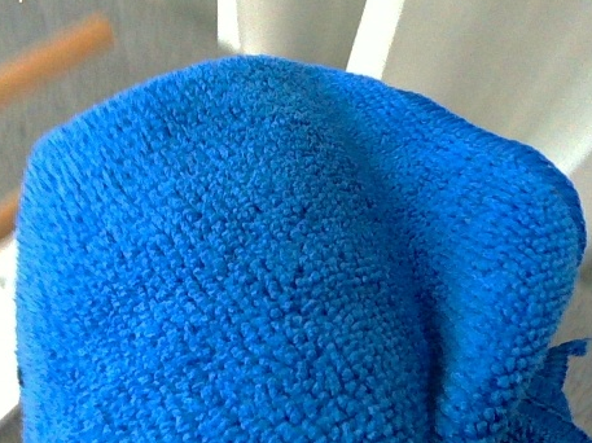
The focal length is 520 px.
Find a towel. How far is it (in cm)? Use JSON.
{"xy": [297, 279], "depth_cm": 6.8}
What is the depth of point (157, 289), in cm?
6.9
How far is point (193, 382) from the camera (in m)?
0.064
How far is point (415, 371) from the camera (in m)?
0.070
